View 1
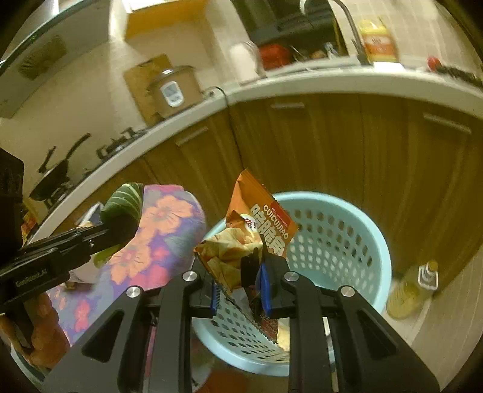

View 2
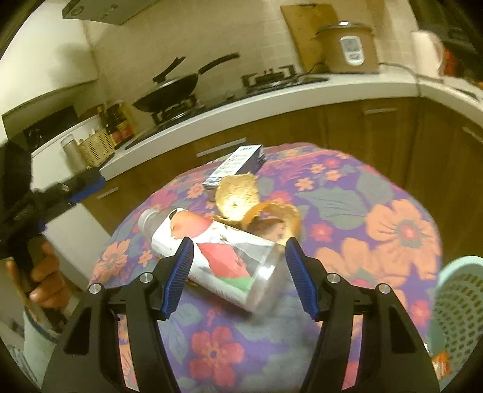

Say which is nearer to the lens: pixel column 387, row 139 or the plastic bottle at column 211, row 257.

The plastic bottle at column 211, row 257

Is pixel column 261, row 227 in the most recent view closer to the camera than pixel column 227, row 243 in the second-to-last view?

No

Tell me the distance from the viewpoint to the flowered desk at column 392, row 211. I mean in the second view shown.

17.3 cm

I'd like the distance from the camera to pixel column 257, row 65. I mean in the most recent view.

80.3 cm

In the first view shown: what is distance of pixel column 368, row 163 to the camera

43.9 cm

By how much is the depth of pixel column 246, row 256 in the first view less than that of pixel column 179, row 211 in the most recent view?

9.0 cm

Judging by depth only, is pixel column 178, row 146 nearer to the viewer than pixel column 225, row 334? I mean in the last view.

No

